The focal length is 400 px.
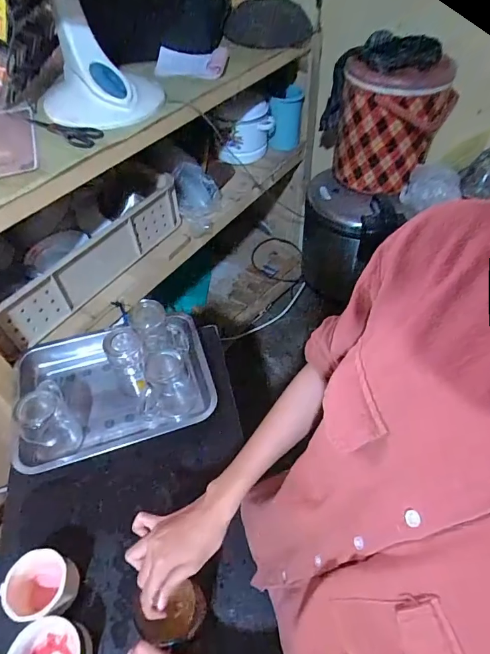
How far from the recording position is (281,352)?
169.8cm

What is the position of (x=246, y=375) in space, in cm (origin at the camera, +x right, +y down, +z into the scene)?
(0.7, 18.9, 157.1)

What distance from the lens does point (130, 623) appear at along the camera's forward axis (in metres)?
0.535

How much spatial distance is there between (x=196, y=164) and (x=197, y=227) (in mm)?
200

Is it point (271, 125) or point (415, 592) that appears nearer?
point (415, 592)

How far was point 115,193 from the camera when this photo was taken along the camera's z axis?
1.035 meters

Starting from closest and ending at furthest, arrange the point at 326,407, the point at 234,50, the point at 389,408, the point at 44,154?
the point at 389,408 → the point at 326,407 → the point at 44,154 → the point at 234,50

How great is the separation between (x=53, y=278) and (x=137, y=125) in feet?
1.192

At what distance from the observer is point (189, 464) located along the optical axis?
67.9 cm

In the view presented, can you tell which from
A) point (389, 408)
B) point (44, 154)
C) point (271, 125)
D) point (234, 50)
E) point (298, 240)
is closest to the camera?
point (389, 408)

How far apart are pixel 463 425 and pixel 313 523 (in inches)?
7.96

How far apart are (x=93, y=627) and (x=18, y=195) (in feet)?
2.184

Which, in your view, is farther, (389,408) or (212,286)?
(212,286)

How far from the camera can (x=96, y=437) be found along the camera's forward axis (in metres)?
0.694

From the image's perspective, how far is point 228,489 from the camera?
0.462 m

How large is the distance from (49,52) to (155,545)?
1160mm

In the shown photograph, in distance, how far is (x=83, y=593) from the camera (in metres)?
0.552

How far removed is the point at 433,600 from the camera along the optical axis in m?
0.240

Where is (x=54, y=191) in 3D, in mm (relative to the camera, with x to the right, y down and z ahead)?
(-343, -242, 717)

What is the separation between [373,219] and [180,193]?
1.876ft

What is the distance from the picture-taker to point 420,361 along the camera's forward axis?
0.878 ft

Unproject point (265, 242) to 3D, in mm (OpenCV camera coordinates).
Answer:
(97, -392, 1851)

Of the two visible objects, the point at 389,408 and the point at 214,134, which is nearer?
the point at 389,408
